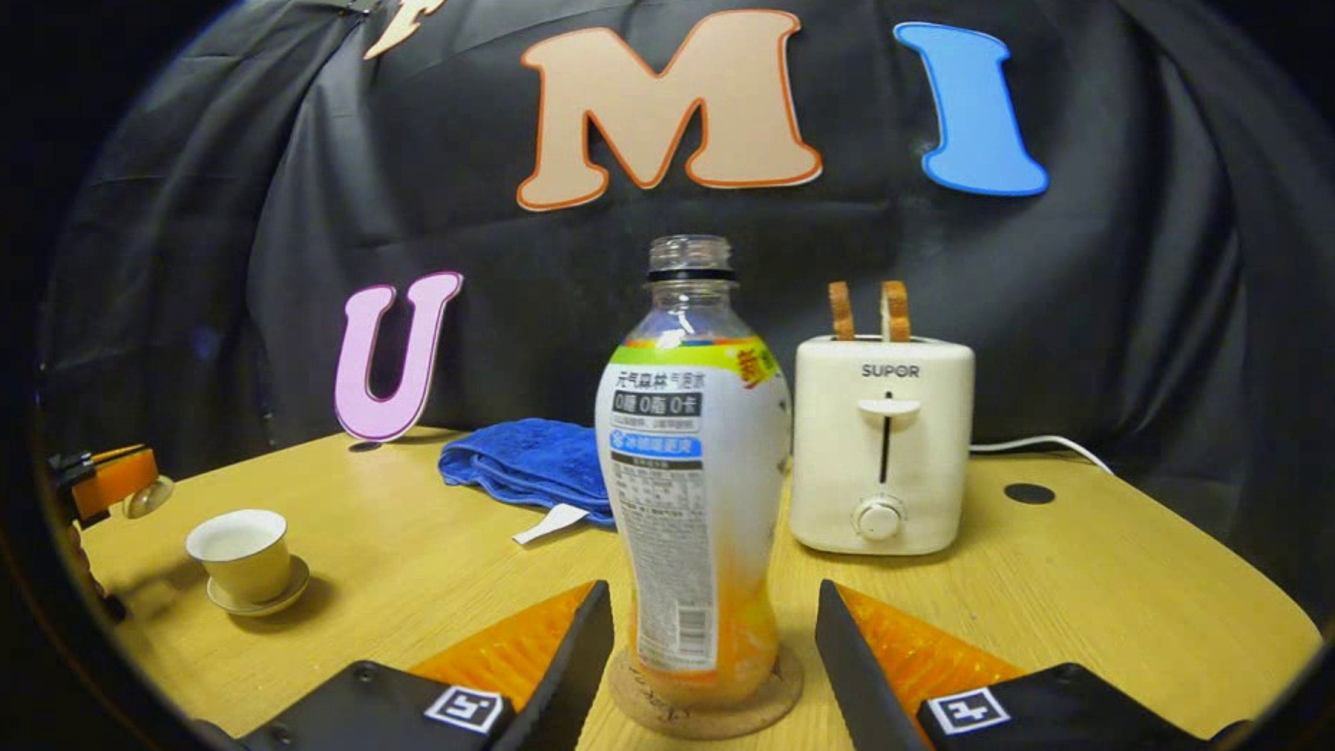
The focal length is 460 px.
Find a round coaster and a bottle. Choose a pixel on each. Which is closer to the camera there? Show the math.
Round coaster: pixel (682, 722), depth: about 15.2 cm
Bottle: pixel (695, 420), depth: about 12.2 cm
Depths: 12.2 < 15.2
Closer: bottle
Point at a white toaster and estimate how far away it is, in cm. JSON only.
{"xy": [879, 392], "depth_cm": 27.2}
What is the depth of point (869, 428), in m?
0.279
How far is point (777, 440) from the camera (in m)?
0.134
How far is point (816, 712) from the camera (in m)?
0.158
